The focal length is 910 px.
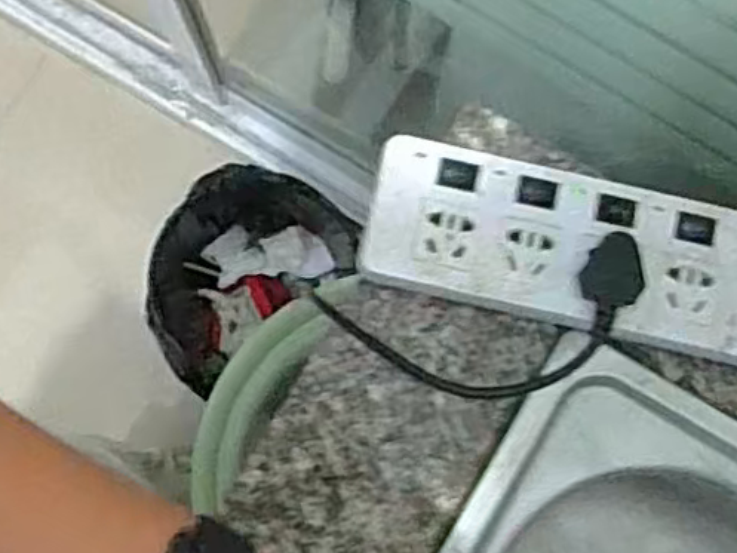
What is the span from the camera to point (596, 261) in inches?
18.20

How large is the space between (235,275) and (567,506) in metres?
0.660

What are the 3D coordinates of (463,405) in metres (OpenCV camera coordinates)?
(0.051, 0.069, 0.491)

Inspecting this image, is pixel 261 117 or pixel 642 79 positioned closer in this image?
pixel 642 79

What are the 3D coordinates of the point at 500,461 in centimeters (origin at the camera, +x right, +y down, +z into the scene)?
(7.0, 9.8, 48.3)

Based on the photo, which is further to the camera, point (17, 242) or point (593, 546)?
point (17, 242)

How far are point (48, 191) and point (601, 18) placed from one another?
1.003 m

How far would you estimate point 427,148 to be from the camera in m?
0.471

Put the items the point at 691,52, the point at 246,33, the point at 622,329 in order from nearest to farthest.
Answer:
the point at 622,329
the point at 691,52
the point at 246,33

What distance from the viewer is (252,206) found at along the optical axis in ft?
3.557

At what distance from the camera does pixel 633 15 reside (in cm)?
53.4

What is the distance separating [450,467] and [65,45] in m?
1.000

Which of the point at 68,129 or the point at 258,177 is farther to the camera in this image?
the point at 68,129

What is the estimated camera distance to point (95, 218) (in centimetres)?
135.2

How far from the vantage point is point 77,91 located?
133.0 cm

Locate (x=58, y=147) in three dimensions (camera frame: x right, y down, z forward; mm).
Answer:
(-455, -189, 1344)

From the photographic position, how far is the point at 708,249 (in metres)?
0.470

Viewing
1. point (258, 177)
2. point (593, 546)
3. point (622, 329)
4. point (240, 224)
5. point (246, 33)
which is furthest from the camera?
point (246, 33)

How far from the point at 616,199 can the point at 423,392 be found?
14.3 centimetres

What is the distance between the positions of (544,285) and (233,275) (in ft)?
2.472

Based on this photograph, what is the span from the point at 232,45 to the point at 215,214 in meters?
0.338

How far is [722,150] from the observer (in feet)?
2.012

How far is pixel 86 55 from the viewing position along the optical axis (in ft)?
4.138
